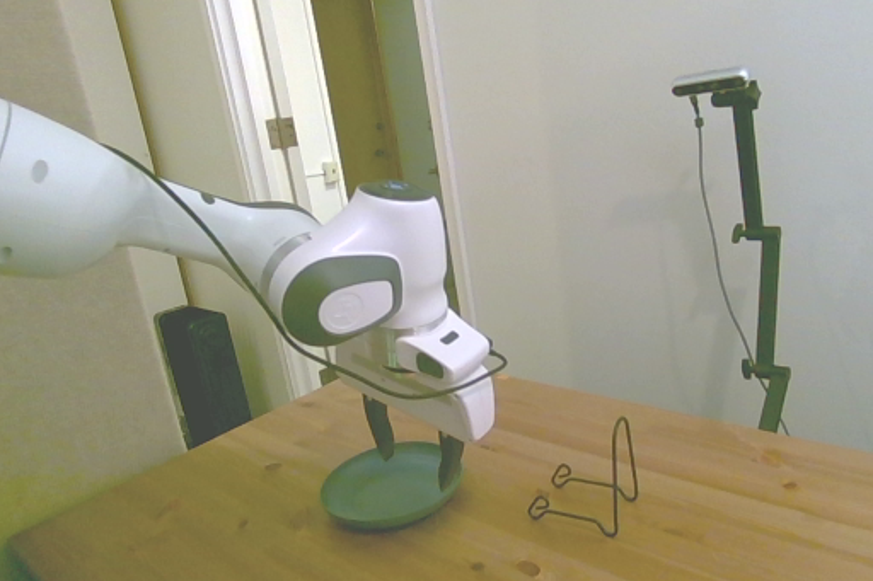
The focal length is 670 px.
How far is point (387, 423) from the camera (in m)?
0.782
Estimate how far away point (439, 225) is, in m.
0.626
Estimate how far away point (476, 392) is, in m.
0.660
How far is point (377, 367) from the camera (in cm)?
72.7
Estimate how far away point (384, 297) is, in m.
0.592
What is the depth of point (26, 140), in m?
0.404
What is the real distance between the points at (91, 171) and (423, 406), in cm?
38.6
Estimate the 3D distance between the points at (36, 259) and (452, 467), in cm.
46.2
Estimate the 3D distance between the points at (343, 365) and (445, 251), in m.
0.208
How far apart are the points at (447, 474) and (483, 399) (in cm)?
12.8
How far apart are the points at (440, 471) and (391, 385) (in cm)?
11.2
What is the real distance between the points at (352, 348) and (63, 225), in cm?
35.4
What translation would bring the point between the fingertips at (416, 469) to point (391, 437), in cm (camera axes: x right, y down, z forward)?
-3.1, -3.6, 0.9
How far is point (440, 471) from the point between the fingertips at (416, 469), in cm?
5.5
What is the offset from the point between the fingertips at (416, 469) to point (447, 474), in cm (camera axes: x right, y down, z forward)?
3.9, -0.7, -4.3
